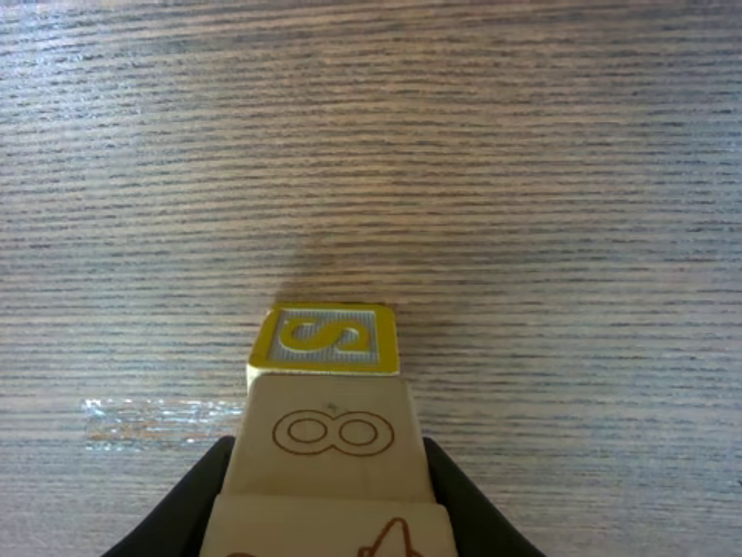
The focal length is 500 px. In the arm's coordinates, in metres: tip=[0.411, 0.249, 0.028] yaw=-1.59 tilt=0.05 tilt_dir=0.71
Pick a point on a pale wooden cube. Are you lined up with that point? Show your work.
Pale wooden cube: pixel (262, 526)
Going straight down, the gripper lands at: (333, 356)
Gap right in the picture: about -0.007 m
Gap up in the picture: about 0.014 m (as if seen from straight overhead; perspective puts the point's pixel below the landing spot)
Picture right, in the arm's axes = (cos(yaw), sin(yaw)) = (cos(-1.59), sin(-1.59)) = (-0.019, -1.000)
Picture up, in the arm's axes = (-sin(yaw), cos(yaw)) = (1.000, -0.019)
Move = gap right * picture right + gap up * picture up = -0.007 * (-0.019, -1.000) + 0.014 * (1.000, -0.019) = (0.014, 0.007) m
New position = tip + move = (0.411, 0.249) + (0.014, 0.007) = (0.425, 0.256) m
Length of the move = sqrt(0.014^2 + 0.007^2) = 0.016 m
Lined up (within 0.02 m)? 0.016 < 0.02, so yes
